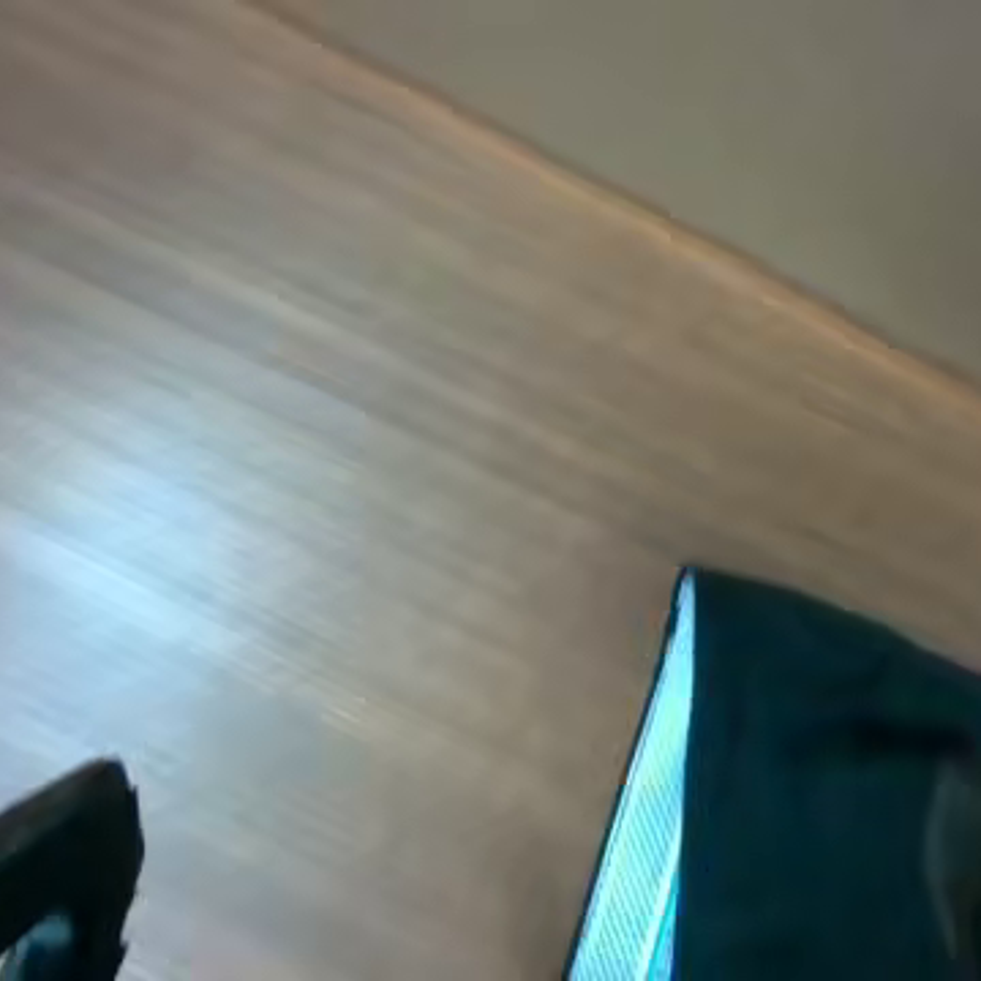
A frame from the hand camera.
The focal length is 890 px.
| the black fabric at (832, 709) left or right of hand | right |
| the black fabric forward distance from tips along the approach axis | 5 inches |
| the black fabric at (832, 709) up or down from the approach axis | down |
